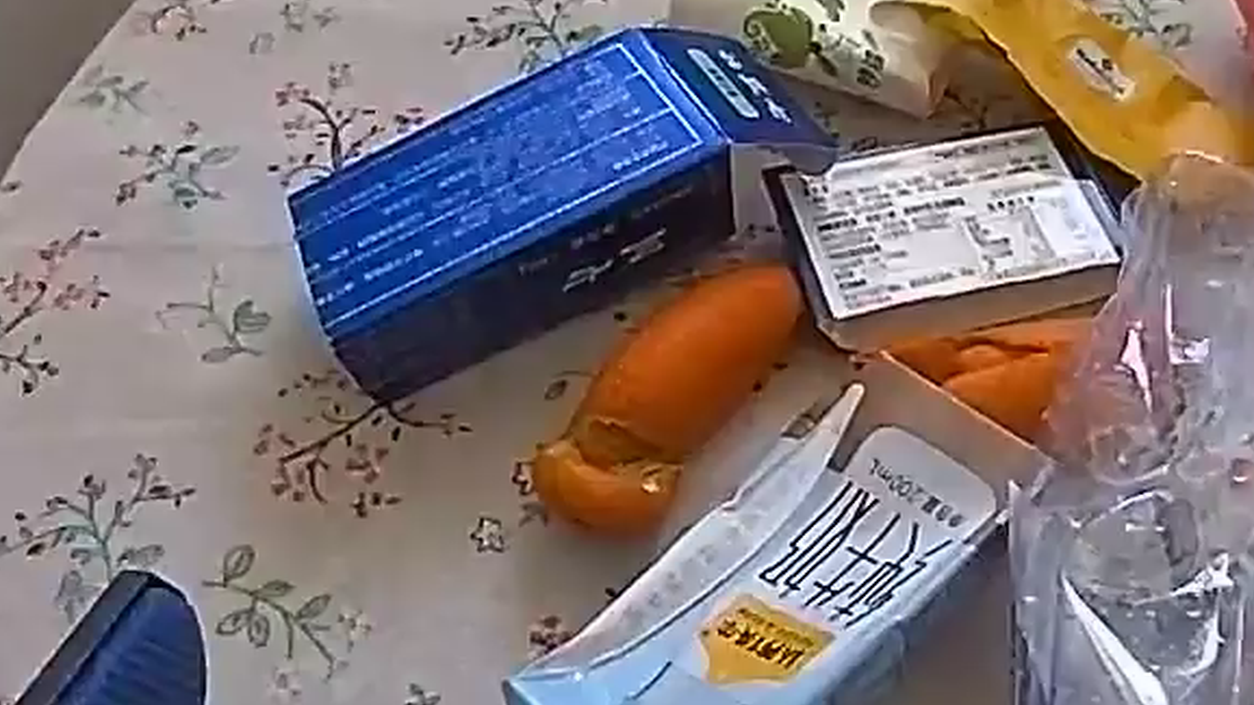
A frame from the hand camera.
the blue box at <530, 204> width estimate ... 6.3 cm
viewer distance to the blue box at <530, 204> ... 32.7 cm
